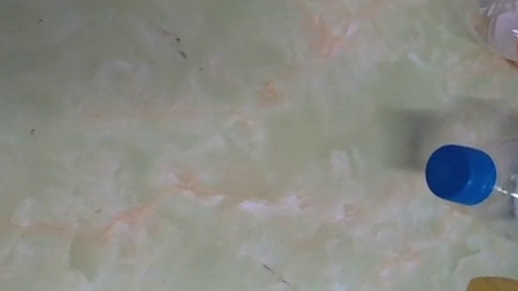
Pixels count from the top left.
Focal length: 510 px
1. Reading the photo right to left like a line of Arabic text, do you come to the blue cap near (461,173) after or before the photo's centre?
Before.
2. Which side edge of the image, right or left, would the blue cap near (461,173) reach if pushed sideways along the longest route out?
Left.
